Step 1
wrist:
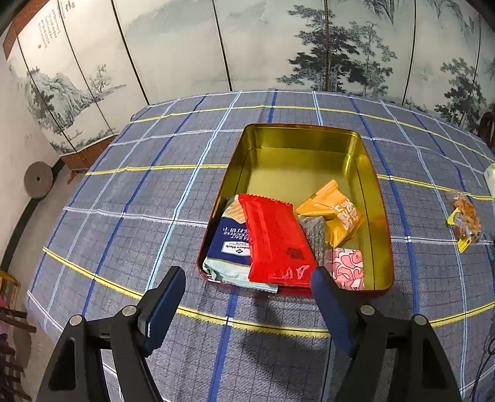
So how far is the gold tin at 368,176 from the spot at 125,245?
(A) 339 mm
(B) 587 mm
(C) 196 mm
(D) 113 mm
A
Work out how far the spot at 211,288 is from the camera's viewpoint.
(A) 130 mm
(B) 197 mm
B
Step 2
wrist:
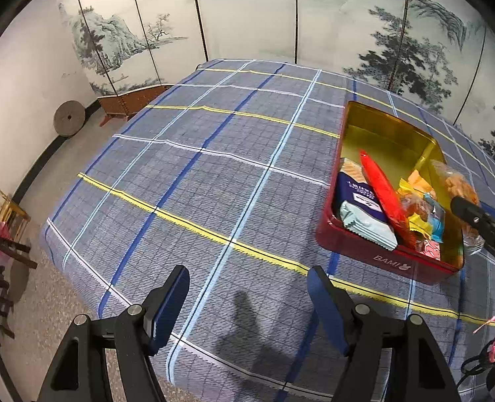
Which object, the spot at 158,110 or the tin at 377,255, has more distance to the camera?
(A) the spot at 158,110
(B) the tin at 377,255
A
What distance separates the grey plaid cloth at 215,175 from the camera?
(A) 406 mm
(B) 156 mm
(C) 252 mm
C
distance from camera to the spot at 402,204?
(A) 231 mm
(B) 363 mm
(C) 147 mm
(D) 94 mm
C
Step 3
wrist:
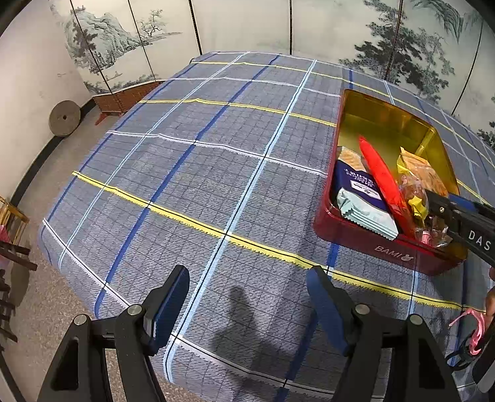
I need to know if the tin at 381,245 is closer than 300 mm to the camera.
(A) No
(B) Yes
B
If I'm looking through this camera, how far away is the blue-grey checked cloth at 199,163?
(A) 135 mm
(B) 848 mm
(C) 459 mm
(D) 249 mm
D
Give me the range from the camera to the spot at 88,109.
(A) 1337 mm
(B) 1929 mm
B
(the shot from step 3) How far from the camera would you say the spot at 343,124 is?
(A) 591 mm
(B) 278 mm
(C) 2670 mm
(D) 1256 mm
B
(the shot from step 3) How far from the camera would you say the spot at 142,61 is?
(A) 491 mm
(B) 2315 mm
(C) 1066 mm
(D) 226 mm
C
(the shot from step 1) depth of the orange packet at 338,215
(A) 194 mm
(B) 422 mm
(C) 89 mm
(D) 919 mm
A
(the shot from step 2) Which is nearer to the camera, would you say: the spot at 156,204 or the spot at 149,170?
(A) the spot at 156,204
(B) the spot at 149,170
A
